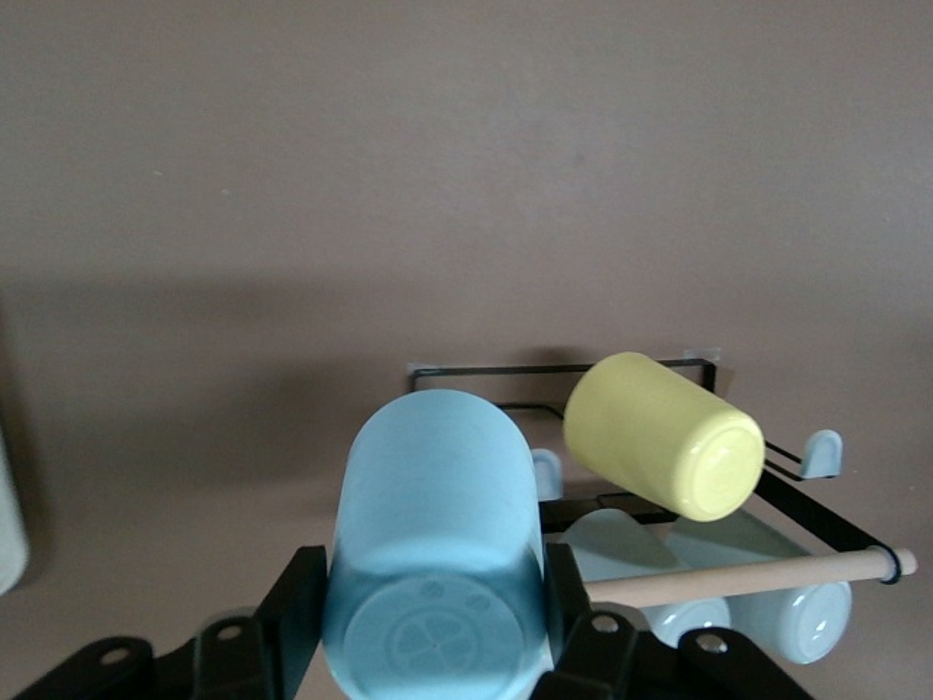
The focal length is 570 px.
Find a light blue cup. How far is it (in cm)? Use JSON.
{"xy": [435, 594], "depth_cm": 12.9}
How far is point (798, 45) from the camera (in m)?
0.398
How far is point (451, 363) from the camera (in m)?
0.399
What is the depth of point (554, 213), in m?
0.389
